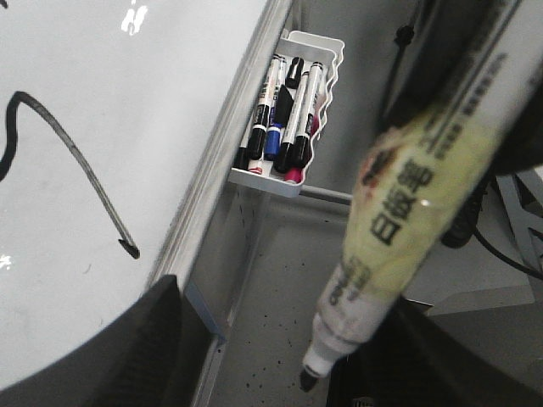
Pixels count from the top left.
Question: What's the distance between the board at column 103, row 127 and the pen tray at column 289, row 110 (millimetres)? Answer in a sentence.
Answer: The direct distance between the board at column 103, row 127 and the pen tray at column 289, row 110 works out to 300 mm.

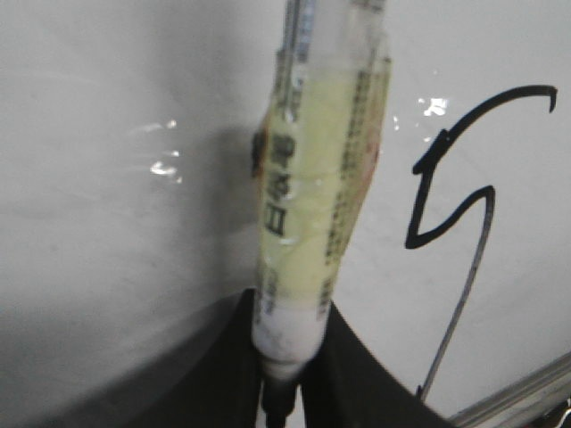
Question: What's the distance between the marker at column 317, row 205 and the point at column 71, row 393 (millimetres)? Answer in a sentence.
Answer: The direct distance between the marker at column 317, row 205 and the point at column 71, row 393 works out to 83 mm.

